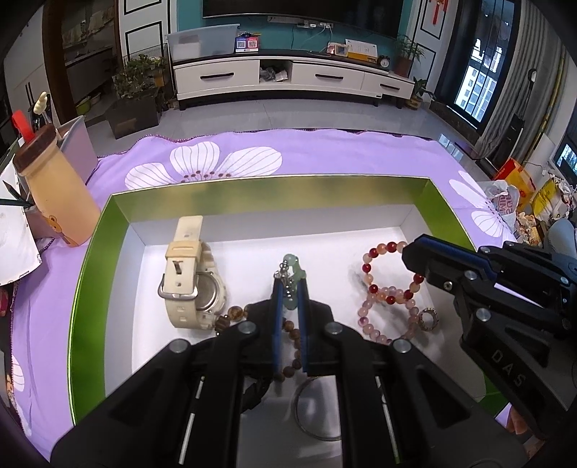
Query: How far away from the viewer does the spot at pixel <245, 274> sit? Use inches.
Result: Roughly 7 inches
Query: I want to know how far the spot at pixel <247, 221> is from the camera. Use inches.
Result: Roughly 7 inches
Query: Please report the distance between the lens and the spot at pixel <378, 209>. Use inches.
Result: Roughly 8 inches
